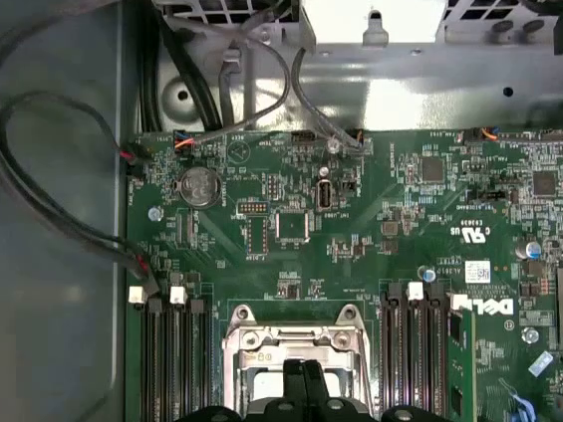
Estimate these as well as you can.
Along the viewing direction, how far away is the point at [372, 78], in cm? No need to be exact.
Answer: about 22 cm
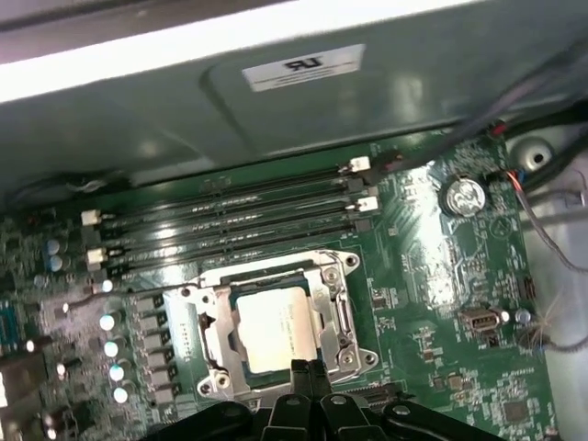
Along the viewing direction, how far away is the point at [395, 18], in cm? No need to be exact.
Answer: about 8 cm
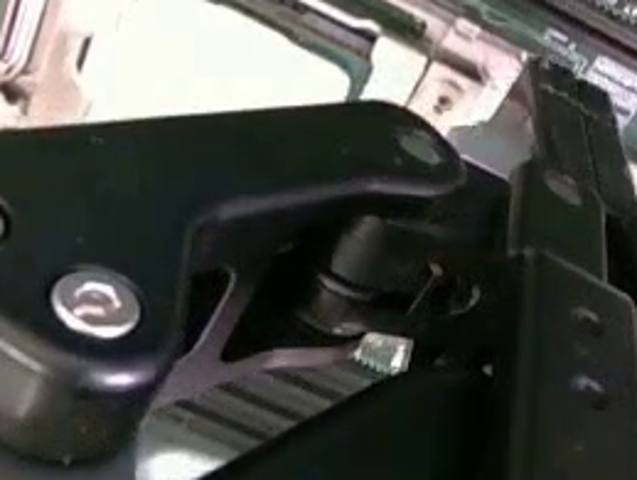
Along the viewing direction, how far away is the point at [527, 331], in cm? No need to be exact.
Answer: about 9 cm
